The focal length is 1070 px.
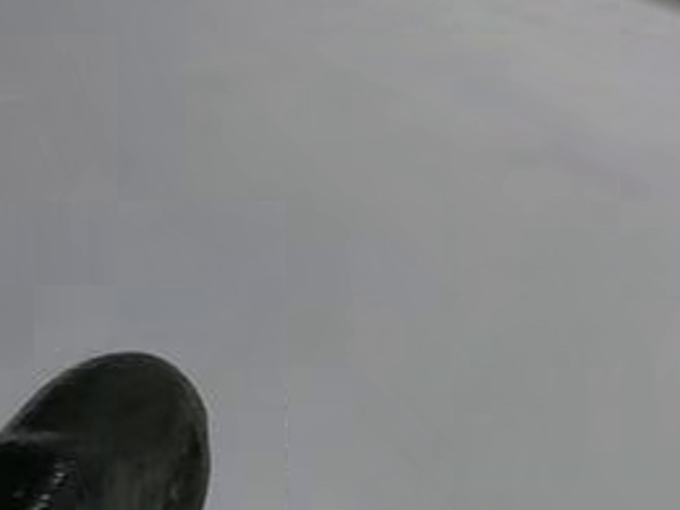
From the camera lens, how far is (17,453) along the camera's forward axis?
0.076 m

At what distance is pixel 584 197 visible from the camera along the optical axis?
378mm

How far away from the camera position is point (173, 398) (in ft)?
0.309

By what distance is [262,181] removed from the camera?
0.309m

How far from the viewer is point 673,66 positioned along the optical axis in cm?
65.7

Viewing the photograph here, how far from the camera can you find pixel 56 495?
7.2 centimetres

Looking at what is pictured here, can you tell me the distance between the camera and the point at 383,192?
0.330 metres

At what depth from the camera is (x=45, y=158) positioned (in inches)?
11.16

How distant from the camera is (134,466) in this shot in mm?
81

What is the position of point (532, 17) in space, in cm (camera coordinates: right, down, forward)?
(12.1, -14.7, 66.3)

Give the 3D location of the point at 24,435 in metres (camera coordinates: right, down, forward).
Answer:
(-0.023, 0.013, 0.080)
